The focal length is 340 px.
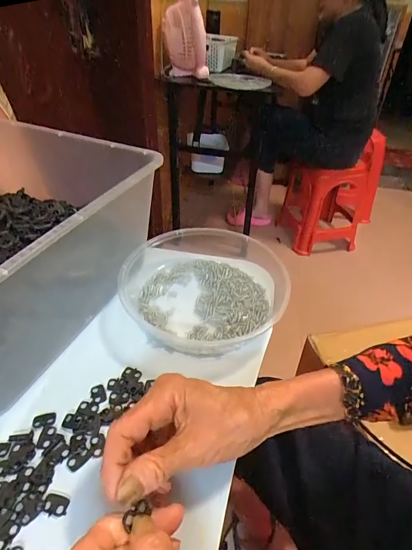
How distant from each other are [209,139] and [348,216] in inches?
38.87

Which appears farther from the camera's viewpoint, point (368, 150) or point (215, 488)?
point (368, 150)

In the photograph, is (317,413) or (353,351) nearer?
(317,413)

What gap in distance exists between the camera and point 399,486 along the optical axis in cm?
39.8

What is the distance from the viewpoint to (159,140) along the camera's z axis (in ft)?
4.612

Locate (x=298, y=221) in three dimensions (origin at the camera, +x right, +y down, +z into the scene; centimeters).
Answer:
(56.4, -32.3, 204.3)

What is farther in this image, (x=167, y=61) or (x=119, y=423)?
(x=167, y=61)

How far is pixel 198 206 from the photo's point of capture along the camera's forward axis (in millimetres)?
1911

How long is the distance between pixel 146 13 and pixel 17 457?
4.176 feet

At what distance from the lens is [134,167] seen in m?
0.403

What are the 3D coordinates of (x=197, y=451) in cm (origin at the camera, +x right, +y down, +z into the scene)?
(-0.6, 11.7, 22.7)

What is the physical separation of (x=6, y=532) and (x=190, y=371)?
0.178 meters

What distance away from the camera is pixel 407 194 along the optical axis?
2217mm

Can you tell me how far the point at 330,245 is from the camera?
179.9cm

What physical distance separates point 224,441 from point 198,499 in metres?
0.062

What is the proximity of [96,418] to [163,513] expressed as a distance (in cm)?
11.0

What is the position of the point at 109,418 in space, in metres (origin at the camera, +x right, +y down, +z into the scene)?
(-0.083, 0.125, 0.302)

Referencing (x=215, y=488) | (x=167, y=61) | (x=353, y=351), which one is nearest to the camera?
(x=215, y=488)

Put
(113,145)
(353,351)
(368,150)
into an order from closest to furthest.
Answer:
(113,145), (353,351), (368,150)

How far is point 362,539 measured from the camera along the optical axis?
1.247 feet

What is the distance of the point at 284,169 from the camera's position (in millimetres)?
1881

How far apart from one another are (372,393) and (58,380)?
28.1 cm

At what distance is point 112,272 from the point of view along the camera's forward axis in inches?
16.45
